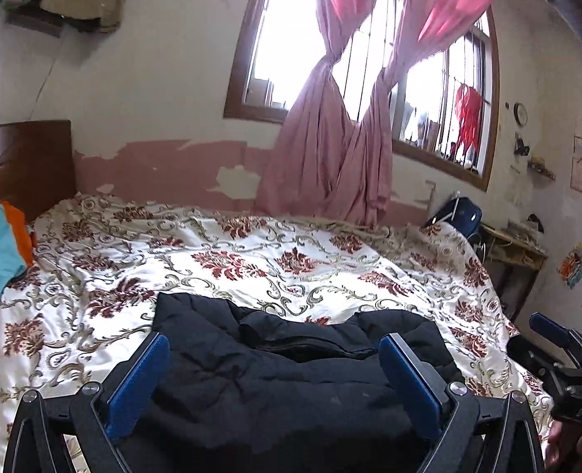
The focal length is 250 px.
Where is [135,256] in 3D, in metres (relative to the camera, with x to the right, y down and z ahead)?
(-0.462, 0.049, 0.651)

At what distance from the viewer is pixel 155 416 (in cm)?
19.4

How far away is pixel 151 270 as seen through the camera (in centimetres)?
52.4

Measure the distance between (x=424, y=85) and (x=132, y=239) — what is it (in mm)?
1770

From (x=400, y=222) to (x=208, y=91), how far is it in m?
1.30

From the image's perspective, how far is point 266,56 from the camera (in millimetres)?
1106

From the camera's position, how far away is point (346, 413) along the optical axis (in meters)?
0.23

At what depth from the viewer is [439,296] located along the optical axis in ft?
2.75

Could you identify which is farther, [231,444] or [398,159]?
[398,159]

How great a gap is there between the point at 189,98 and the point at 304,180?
29.37 inches

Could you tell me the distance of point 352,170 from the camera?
48.40 inches

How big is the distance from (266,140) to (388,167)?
652 mm

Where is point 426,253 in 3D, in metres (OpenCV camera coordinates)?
(0.698, 0.074, 1.164)

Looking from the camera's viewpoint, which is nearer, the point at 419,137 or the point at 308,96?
the point at 308,96

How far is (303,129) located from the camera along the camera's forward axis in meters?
1.18

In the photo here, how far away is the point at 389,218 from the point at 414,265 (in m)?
0.45

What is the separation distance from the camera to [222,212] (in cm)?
108.8

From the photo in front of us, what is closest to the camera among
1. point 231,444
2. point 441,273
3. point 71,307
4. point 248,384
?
point 231,444

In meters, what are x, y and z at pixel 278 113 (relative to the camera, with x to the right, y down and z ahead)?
(-0.053, -0.633, 1.192)

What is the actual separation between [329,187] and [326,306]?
2.701ft

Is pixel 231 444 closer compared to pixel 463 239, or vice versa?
pixel 231 444

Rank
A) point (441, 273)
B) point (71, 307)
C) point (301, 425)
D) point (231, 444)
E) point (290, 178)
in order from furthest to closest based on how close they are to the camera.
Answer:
point (290, 178)
point (441, 273)
point (71, 307)
point (301, 425)
point (231, 444)

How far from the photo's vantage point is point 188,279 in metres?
0.52
